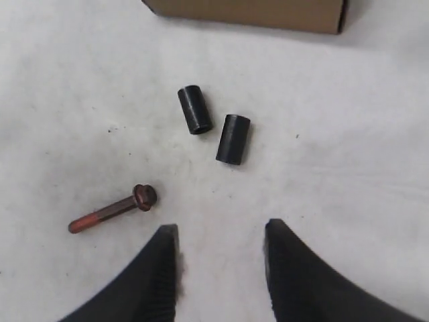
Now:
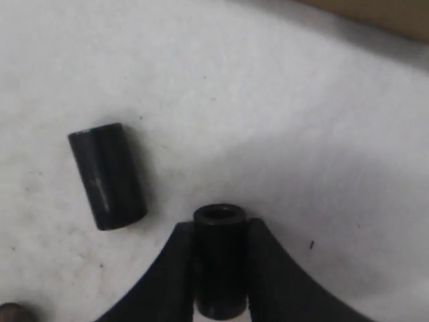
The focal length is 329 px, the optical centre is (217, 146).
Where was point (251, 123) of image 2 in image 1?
[260, 82]
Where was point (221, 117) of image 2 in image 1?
[245, 81]
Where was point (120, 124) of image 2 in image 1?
[199, 88]
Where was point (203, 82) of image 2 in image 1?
[236, 67]
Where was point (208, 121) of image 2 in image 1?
[239, 84]
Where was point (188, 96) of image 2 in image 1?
[229, 74]
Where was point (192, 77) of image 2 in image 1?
[230, 65]
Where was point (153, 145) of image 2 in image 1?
[214, 99]
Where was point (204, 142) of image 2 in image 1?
[238, 94]
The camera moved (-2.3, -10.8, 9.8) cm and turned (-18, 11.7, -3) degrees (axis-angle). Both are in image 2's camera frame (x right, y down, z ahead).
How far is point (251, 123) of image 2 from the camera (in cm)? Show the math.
Match in image 1: (260, 82)
Lens distortion: small
With the camera's turn undone = (260, 82) rotated by (18, -11.7, 3) degrees = (200, -35)
Parallax in y = -35 - 123 = -158 px
Pixels from centre = -35 - 146 = -181 px
Depth = (focal length * move down - pixels from centre * move ahead) / parallax = (329 * (-10.8) - (-181) * 9.8) / (-158) = (-3553.2 - (-1773.8)) / (-158) = -1779.4 / (-158) = 11.3 cm
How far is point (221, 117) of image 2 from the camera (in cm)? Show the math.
Match in image 1: (245, 81)
Lens distortion: small
With the camera's turn undone = (245, 81) rotated by (18, -11.7, 3) degrees = (183, -38)
Parallax in y = -38 - 117 = -155 px
Pixels from centre = -38 - 146 = -184 px
Depth = (focal length * move down - pixels from centre * move ahead) / parallax = (329 * (-10.8) - (-184) * 9.8) / (-155) = (-3553.2 - (-1803.2)) / (-155) = -1750 / (-155) = 11.3 cm
